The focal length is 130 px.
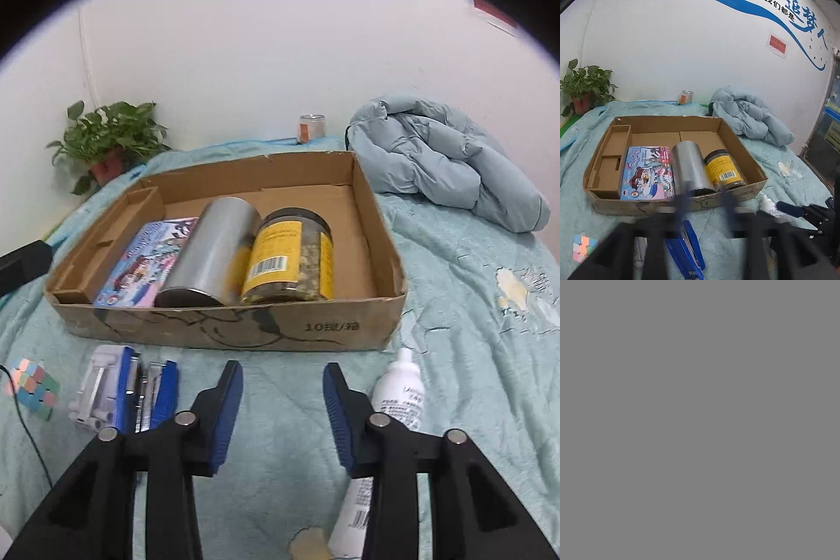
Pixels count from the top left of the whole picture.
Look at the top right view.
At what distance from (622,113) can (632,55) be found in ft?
1.490

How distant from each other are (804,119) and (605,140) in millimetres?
2304

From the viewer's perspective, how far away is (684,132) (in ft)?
1.869

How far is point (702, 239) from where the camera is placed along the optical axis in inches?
8.91

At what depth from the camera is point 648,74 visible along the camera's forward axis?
837 millimetres

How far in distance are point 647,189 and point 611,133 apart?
27.4 cm

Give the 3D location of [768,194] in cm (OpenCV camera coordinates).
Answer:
(21.4, 16.7, 35.0)

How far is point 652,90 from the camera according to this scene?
909 millimetres

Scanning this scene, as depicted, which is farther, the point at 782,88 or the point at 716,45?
the point at 782,88

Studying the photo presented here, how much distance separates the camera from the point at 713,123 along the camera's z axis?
1.931 ft

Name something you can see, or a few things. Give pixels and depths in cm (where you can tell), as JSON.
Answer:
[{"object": "yellow-labelled jar", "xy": [725, 169], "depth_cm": 30.5}, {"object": "pastel puzzle cube", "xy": [582, 247]}, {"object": "cartoon-covered book", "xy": [648, 172], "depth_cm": 31.6}, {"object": "white bottle", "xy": [768, 204], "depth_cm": 29.2}, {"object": "blue stapler", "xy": [687, 247], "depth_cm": 17.7}, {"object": "open cardboard box", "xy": [603, 150], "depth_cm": 32.2}]

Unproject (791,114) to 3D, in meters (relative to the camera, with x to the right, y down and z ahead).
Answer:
(1.197, -0.364, 1.431)

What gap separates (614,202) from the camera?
0.196m

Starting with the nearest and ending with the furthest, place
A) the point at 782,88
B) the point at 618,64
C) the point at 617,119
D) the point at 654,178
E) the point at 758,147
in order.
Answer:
the point at 654,178, the point at 617,119, the point at 758,147, the point at 618,64, the point at 782,88

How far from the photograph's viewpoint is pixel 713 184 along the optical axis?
29.6 cm

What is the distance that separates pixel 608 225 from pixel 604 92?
894 mm

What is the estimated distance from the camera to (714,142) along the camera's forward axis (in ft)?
1.783

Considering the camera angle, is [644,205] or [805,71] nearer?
[644,205]
